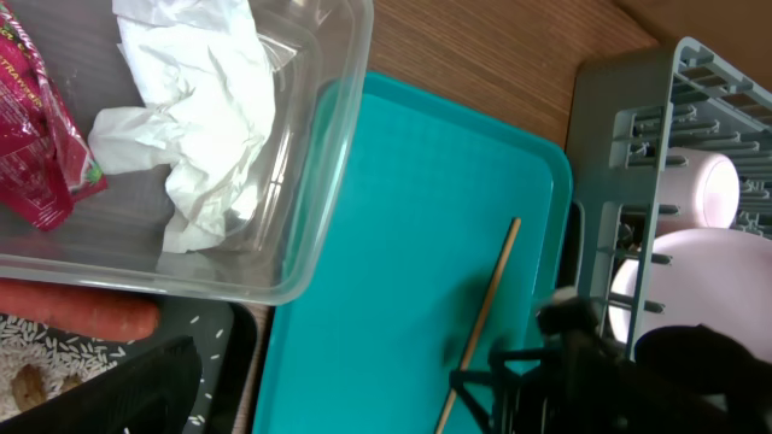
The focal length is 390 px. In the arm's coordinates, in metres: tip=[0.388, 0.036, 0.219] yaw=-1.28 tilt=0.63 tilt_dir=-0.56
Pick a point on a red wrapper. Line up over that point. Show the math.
Red wrapper: pixel (52, 176)
Going straight down, the gripper lands at: (243, 247)
Error right in the picture ≈ -0.104 m
Error up in the picture ≈ 0.049 m
Picture right, in the arm's axes = (cos(yaw), sin(yaw)) = (cos(-1.28), sin(-1.28)) = (0.287, -0.958)
Picture up, in the arm's axes = (-sin(yaw), cos(yaw)) = (0.958, 0.287)
Move = error right × picture right + error up × picture up = -0.104 × (0.287, -0.958) + 0.049 × (0.958, 0.287) = (0.017, 0.114) m
Target = tip + move = (0.388, 0.036) + (0.017, 0.114) = (0.405, 0.150) m
Length of the move = √(0.017² + 0.114²) = 0.115 m
Already lined up (within 0.02 m)? 0.115 ≥ 0.02, so no
